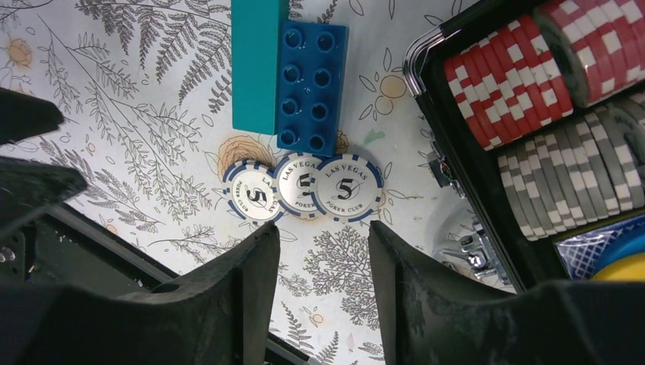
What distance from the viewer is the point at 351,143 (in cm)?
17.9

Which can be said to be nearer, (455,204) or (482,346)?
(482,346)

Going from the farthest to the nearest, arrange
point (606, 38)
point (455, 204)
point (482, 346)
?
point (455, 204)
point (606, 38)
point (482, 346)

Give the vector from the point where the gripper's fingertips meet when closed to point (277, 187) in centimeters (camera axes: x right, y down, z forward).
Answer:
(-2.7, -1.8, 4.0)

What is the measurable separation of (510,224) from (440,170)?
34 millimetres

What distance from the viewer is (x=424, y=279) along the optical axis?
79 millimetres

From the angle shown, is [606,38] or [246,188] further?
[246,188]

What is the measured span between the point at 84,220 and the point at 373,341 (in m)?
0.242

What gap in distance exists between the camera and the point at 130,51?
195 millimetres

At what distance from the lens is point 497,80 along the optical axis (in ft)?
0.355

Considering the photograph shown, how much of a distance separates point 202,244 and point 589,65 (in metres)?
0.230

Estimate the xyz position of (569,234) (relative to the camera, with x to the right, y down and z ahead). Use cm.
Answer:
(10.2, 2.0, 13.7)

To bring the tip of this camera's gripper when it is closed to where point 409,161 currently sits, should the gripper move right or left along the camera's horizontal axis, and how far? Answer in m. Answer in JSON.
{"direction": "right", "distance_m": 0.045}

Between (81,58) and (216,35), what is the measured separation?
100 mm

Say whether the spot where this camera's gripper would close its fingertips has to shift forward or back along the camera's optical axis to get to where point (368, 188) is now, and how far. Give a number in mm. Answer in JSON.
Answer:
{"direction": "forward", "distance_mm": 31}

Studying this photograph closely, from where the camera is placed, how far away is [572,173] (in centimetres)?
11.3

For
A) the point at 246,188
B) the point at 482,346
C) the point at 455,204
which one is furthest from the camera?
the point at 246,188

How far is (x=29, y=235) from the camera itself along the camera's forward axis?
27.9cm

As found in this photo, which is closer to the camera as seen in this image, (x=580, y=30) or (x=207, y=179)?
(x=580, y=30)

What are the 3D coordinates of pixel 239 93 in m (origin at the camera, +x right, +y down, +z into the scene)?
(-0.045, -0.049, 0.172)

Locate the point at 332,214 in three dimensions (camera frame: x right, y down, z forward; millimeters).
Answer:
(4, 16, 188)

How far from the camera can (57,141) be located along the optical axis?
23.7 centimetres

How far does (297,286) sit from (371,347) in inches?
2.65

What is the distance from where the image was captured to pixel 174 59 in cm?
18.9

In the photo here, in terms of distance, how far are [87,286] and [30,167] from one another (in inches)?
8.14

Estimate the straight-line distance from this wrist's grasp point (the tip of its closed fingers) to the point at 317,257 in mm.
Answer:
68

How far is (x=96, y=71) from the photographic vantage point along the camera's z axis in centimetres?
20.7
